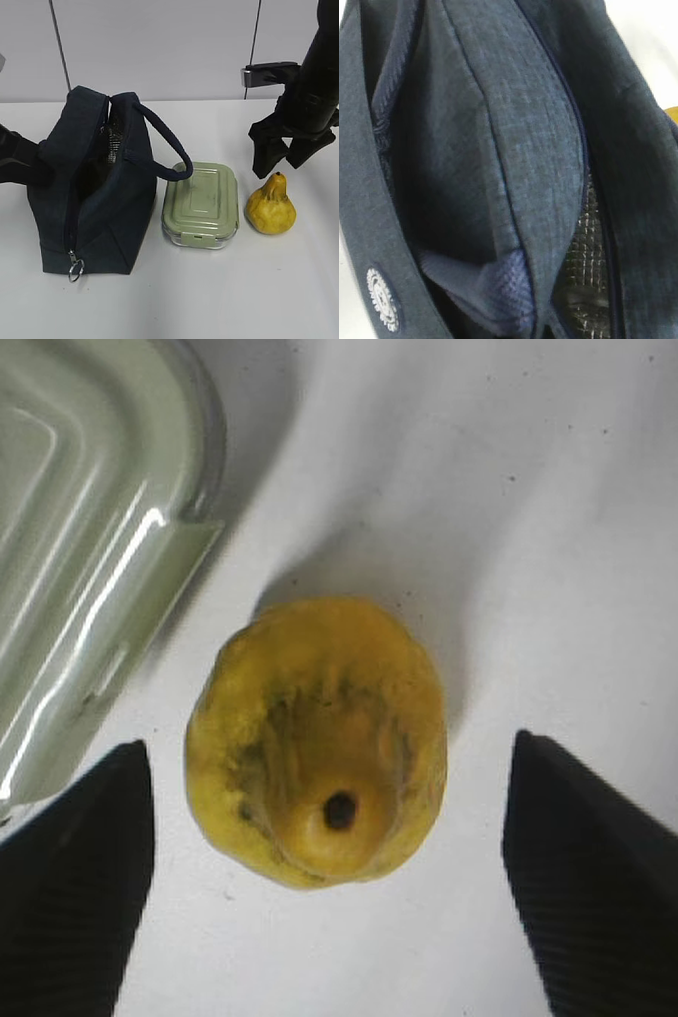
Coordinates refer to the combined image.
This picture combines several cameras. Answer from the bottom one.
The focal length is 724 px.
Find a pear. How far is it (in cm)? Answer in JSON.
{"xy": [318, 736], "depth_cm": 13.7}
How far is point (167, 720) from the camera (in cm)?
22.6
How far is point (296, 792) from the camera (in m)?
0.129
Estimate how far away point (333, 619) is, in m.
0.170
